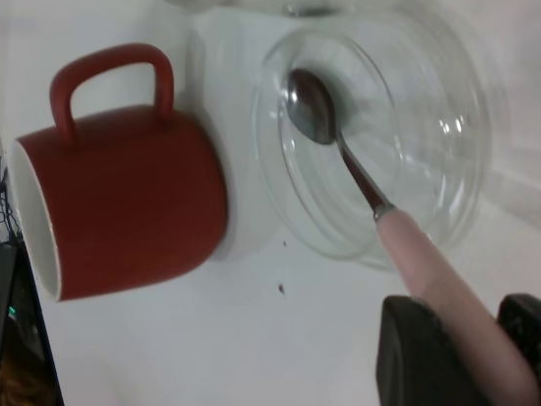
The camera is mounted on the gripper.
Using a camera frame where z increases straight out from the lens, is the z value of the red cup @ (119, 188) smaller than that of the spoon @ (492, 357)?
no

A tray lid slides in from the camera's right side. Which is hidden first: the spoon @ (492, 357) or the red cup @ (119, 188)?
the spoon

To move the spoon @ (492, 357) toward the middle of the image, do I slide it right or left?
left

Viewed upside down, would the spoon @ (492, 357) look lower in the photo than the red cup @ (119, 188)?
no

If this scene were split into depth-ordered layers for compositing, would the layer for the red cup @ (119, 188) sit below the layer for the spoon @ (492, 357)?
yes

